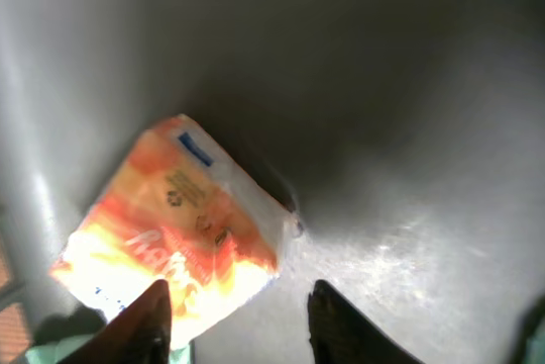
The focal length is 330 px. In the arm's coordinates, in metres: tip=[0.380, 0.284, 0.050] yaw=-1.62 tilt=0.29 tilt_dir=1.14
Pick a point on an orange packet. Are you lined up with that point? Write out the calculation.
Orange packet: pixel (180, 228)
Where the gripper would land: (234, 298)
Gap right in the picture ≈ -0.017 m
Gap up in the picture ≈ 0.020 m
Picture right, in the arm's axes = (cos(yaw), sin(yaw)) = (cos(-1.62), sin(-1.62)) = (-0.049, -0.999)
Picture up, in the arm's axes = (-sin(yaw), cos(yaw)) = (0.999, -0.049)
Move = gap right × picture right + gap up × picture up = -0.017 × (-0.049, -0.999) + 0.020 × (0.999, -0.049) = (0.021, 0.016) m
Goal = tip + move = (0.380, 0.284) + (0.021, 0.016) = (0.401, 0.300) m
Distance to move = √(0.021² + 0.016²) = 0.026 m
Lined up (within 0.02 m)? 0.026 ≥ 0.02, so no
